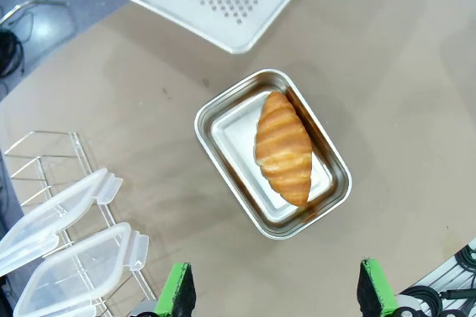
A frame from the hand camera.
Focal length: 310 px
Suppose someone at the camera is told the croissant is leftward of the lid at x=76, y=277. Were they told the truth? no
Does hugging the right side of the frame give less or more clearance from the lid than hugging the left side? more
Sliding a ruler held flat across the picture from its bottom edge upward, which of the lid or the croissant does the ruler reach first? the lid
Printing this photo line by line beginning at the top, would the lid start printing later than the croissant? yes
